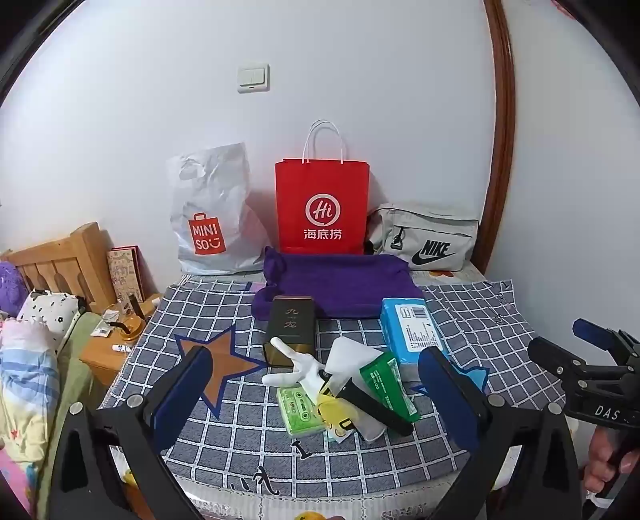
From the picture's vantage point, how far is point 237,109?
0.536 meters

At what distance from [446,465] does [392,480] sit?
8.1cm

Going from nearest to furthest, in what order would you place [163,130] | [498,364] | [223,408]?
1. [223,408]
2. [498,364]
3. [163,130]

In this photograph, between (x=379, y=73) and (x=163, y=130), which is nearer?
(x=379, y=73)

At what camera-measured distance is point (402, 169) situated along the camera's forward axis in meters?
0.654

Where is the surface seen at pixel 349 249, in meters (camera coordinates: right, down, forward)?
(0.088, -0.076, 0.653)

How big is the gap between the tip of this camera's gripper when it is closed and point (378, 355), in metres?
0.215

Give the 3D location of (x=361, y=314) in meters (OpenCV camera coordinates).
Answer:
(0.089, 0.072, 0.481)

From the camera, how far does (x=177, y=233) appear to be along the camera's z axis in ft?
1.811

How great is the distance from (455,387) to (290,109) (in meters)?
0.701

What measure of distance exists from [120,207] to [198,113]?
1.443ft

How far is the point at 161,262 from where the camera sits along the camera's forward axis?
773mm

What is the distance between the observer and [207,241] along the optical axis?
1.744ft

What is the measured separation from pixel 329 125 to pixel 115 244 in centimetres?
87.8

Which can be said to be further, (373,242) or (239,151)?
(373,242)

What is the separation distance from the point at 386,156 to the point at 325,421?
0.673 m

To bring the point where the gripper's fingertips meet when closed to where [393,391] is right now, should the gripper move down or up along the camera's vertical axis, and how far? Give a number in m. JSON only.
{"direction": "down", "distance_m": 0.118}

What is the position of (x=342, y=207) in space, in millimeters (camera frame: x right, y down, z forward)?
(66, -174, 591)

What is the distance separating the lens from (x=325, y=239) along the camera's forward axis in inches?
25.06

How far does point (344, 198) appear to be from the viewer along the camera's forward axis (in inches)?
22.77

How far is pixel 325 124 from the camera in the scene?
0.580m

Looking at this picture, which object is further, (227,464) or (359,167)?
(359,167)

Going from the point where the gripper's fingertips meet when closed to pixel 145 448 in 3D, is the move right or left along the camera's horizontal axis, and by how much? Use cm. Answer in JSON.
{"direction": "left", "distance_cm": 4.8}

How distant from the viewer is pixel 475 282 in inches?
24.27

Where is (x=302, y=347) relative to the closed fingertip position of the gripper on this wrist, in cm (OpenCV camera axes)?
(-2.1, 6.9, 23.0)

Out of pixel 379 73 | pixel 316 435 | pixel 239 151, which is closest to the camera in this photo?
pixel 316 435
